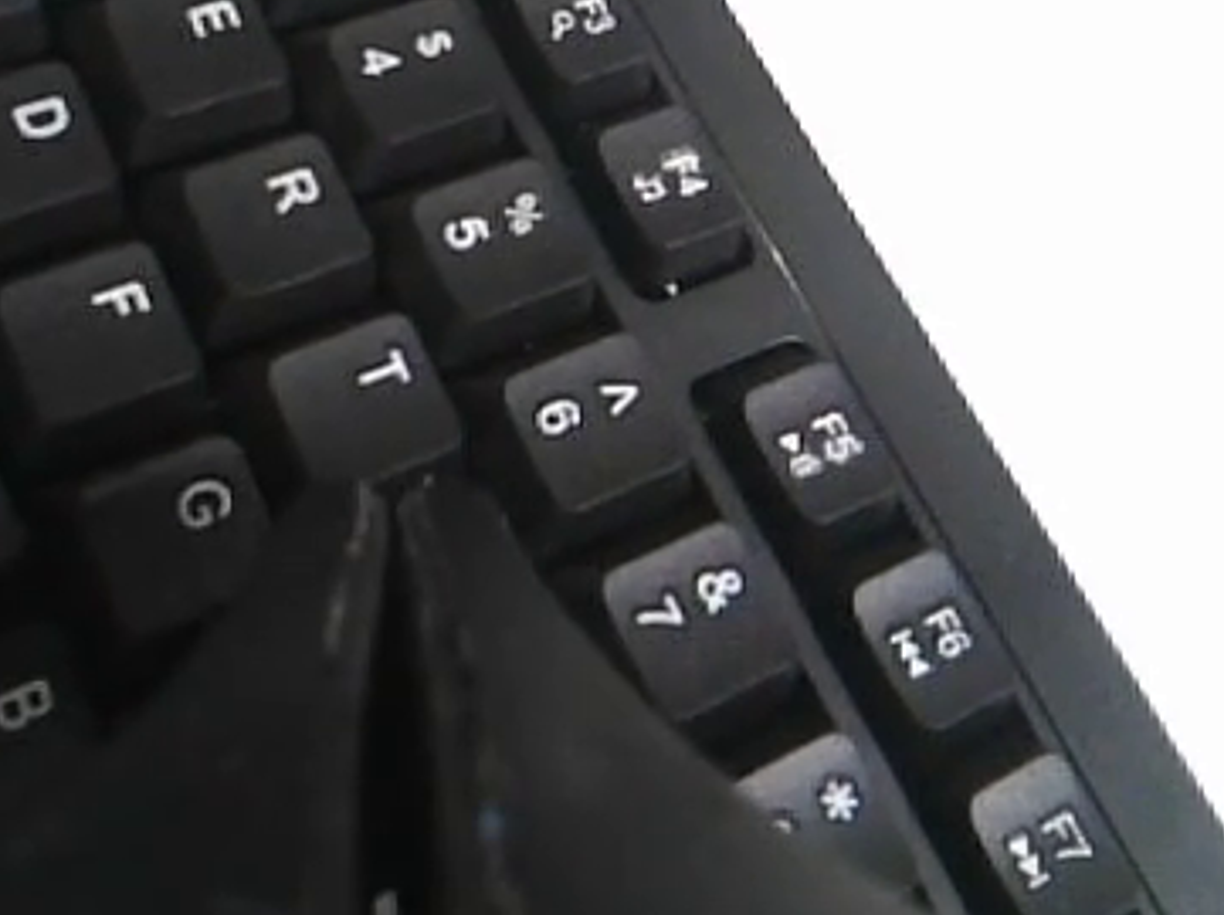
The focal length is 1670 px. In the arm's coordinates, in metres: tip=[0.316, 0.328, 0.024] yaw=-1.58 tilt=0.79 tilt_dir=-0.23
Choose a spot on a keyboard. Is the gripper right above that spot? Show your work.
Keyboard: pixel (11, 38)
Where the gripper would land: (343, 718)
Error right in the picture ≈ -0.032 m
Error up in the picture ≈ 0.059 m
Picture right, in the arm's axes = (cos(yaw), sin(yaw)) = (cos(-1.58), sin(-1.58)) = (-0.009, -1.000)
Picture up, in the arm's axes = (-sin(yaw), cos(yaw)) = (1.000, -0.009)
Move = error right × picture right + error up × picture up = -0.032 × (-0.009, -1.000) + 0.059 × (1.000, -0.009) = (0.059, 0.031) m
Goal = tip + move = (0.316, 0.328) + (0.059, 0.031) = (0.375, 0.359) m
Distance to move = √(0.059² + 0.031²) = 0.067 m
Lined up (within 0.02 m)? 0.067 ≥ 0.02, so no
